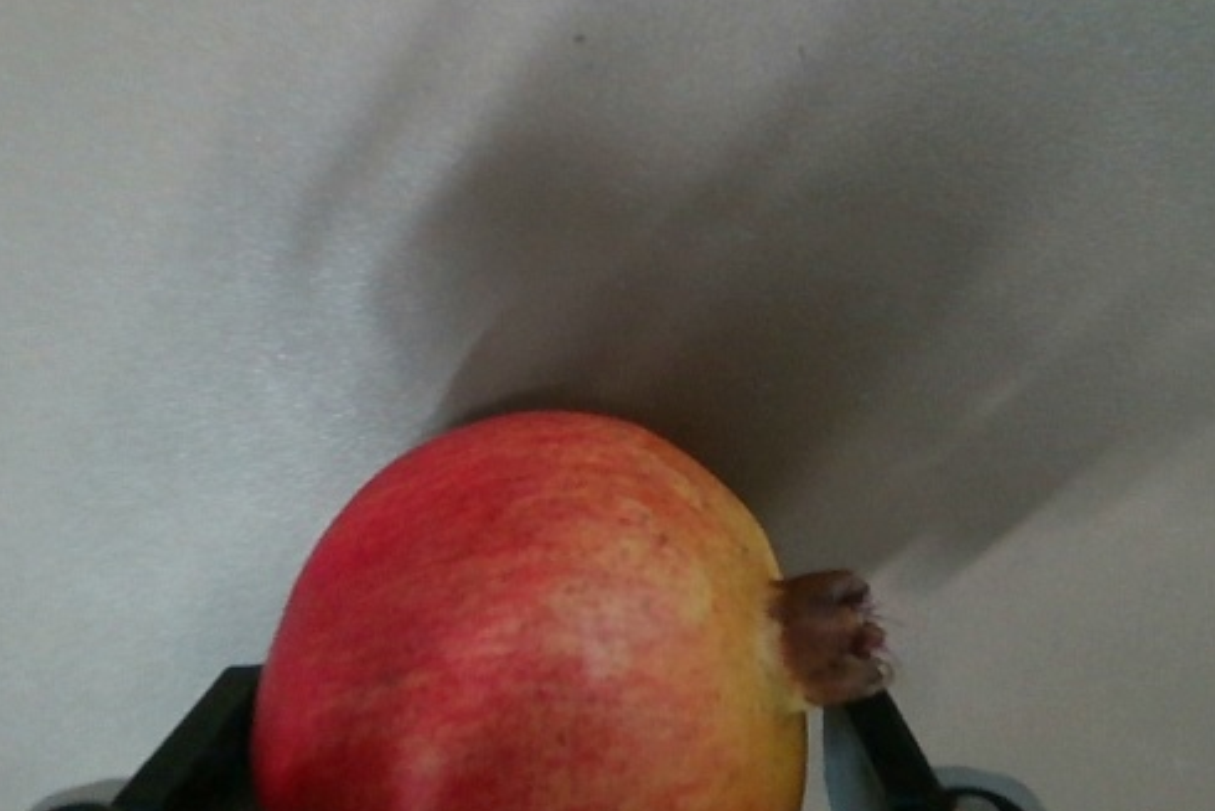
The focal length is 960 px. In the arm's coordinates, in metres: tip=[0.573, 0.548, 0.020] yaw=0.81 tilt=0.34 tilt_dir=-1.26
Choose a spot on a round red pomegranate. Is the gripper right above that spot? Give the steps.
Round red pomegranate: at (536, 675)
Going straight down, the gripper lands at: (569, 626)
Error right in the image ≈ 0.009 m, after correcting for the viewing angle (in raw pixels, the point is left of the landing spot)
Error up in the image ≈ 0.040 m, after correcting for the viewing angle (in raw pixels, the point is below the landing spot)
Image right, in the arm's axes = (cos(yaw), sin(yaw)) = (cos(0.81), sin(0.81)) = (0.689, 0.724)
Image up, in the arm's axes = (-sin(yaw), cos(yaw)) = (-0.724, 0.689)
Move = error right · image right + error up · image up = 0.009 · (0.689, 0.724) + 0.040 · (-0.724, 0.689) = (-0.023, 0.034) m
New position = tip + move = (0.573, 0.548) + (-0.023, 0.034) = (0.550, 0.582) m
Length of the move = √((-0.023)² + 0.034²) = 0.041 m
Lined up (within 0.02 m)? 0.041 ≥ 0.02, so no
